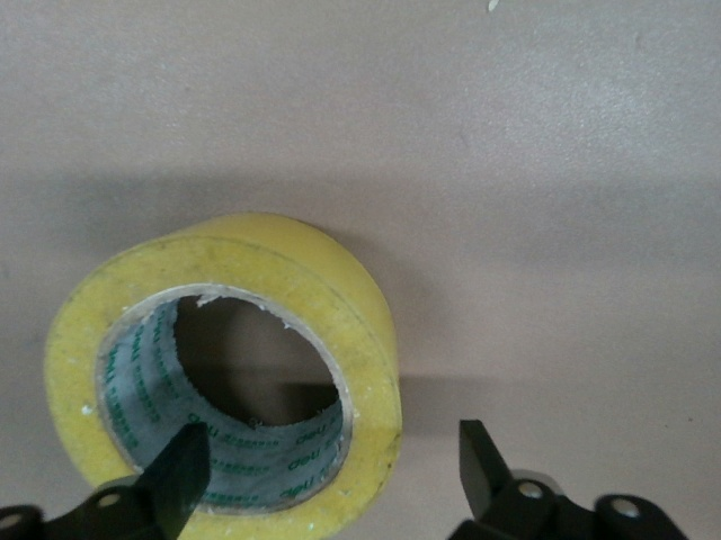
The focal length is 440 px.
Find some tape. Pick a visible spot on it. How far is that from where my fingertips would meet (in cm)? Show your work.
Where the fingertips would meet: at (334, 430), depth ≈ 16.4 cm
Tape: at (296, 480), depth ≈ 14.7 cm
Ahead = object depth - fingertip depth = 14.7 - 16.4 = -1.7 cm
Right of the fingertips ≈ -1.2 cm
Down from the fingertips ≈ 1.1 cm
Straight-line distance = √(ahead² + right² + down²) = √((-1.7)² + (-1.2)² + 1.1²) = 2.4 cm
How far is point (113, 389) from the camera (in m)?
0.14
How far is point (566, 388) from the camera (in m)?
0.17
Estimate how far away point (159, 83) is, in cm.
14.6
